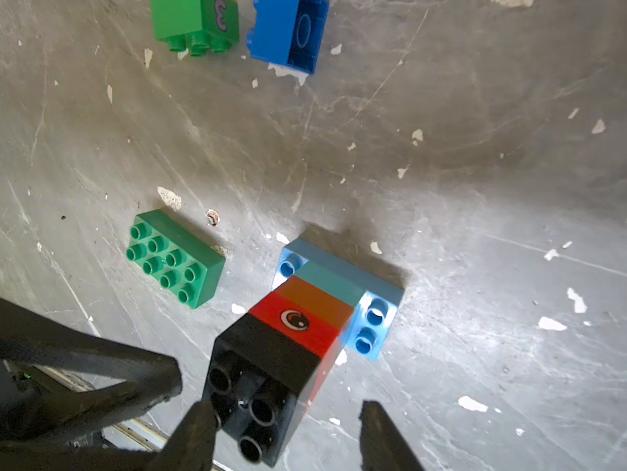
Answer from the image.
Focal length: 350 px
What about the blue square brick at (x=290, y=6), within 300 mm of the jaw tips? Answer yes or no.
yes
For the green square brick at (x=172, y=256), what's the left/right correction for the gripper, in mm?
69 mm to the left
Is the green square brick at (x=172, y=256) still farther away than 170 mm along the line the tool tip is pointing? Answer yes or no.
no
